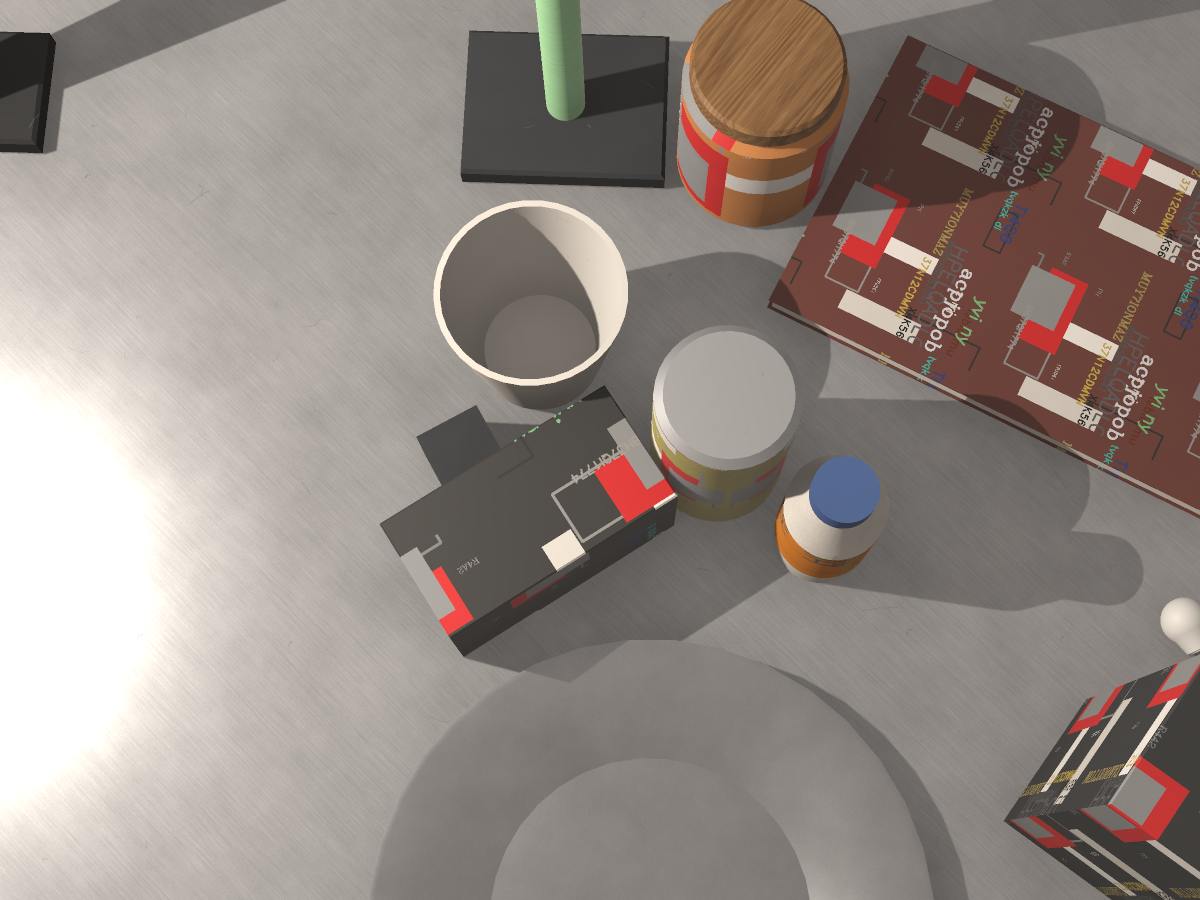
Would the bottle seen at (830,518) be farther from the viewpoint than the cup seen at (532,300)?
No.
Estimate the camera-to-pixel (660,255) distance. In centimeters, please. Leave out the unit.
92.0
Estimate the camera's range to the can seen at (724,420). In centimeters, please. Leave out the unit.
77.3
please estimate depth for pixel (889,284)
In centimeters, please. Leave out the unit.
90.2
